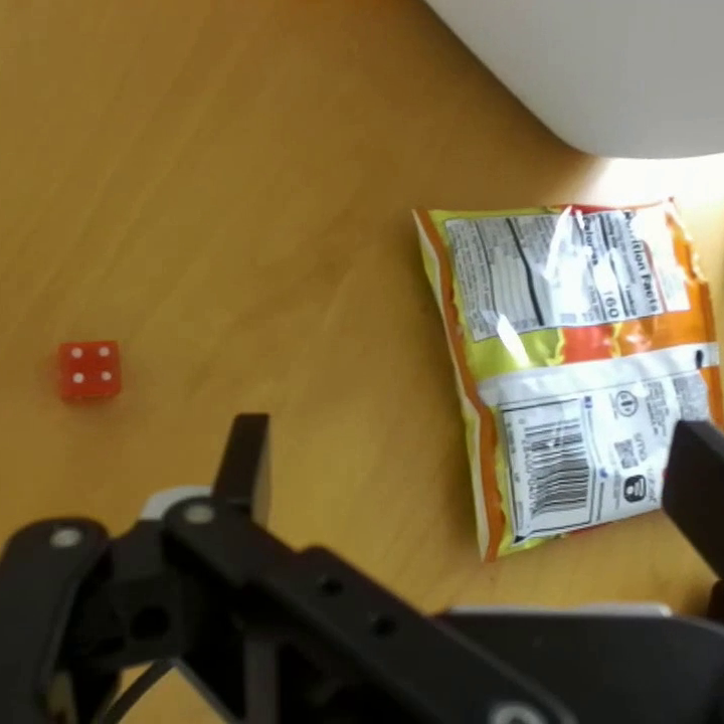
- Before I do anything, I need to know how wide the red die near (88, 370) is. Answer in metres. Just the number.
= 0.017
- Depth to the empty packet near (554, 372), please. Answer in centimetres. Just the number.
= 25.5
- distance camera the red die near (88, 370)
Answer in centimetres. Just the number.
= 20.4
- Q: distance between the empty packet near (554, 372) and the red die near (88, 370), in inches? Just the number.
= 6.0
